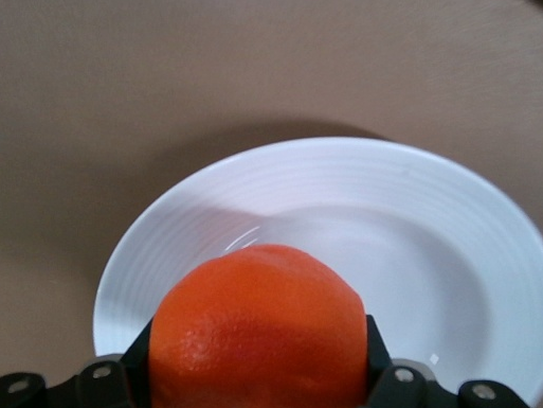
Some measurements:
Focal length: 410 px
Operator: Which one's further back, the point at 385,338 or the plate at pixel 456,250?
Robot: The point at 385,338
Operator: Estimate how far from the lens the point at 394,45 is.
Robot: ~16.6 cm
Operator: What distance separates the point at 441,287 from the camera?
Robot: ~20.0 cm
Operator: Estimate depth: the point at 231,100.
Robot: ~17.8 cm
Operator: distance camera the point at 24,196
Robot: ~20.1 cm
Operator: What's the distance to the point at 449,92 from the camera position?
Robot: ~17.3 cm
